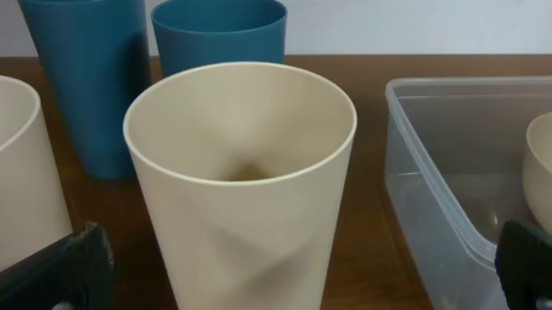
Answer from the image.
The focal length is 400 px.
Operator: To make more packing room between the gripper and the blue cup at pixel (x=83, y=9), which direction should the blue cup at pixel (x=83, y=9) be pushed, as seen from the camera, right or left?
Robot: Left.
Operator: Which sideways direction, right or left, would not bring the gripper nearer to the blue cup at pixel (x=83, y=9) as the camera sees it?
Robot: Right.
